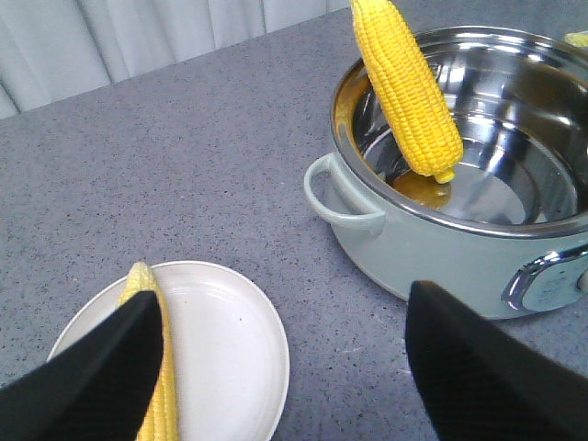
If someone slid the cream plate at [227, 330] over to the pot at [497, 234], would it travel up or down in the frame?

up

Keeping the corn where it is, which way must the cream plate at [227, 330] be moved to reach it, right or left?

right

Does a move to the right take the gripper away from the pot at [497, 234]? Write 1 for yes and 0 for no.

0

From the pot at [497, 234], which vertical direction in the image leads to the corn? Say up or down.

up

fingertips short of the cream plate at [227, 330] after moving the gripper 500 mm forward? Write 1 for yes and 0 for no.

0

